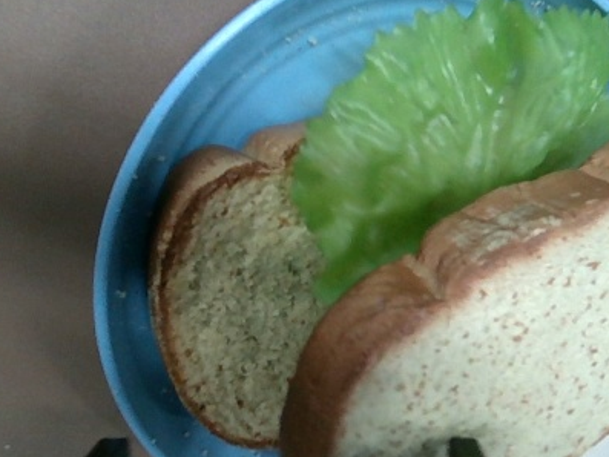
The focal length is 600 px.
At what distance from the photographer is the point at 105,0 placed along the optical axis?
155mm

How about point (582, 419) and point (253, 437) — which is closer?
point (582, 419)

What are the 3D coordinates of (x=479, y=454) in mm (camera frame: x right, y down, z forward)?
(38, 50, 128)

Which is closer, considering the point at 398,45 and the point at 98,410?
the point at 398,45

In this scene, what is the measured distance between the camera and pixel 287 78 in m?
0.168

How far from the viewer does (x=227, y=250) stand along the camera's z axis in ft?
0.529

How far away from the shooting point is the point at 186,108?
15.3 centimetres

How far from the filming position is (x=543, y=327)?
0.423 feet

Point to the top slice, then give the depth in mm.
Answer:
(528, 332), 128 mm

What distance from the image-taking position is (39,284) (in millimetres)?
177

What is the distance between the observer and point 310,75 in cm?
17.0

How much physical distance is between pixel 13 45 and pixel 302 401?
4.48 inches

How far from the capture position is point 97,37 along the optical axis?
0.517 feet

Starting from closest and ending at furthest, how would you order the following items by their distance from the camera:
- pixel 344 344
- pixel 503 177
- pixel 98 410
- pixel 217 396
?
pixel 344 344, pixel 503 177, pixel 217 396, pixel 98 410

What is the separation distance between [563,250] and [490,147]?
2.9 centimetres

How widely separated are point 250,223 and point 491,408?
2.99 inches

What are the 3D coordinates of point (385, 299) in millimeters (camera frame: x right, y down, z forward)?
(16, 14, 118)

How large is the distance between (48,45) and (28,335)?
3.37 inches
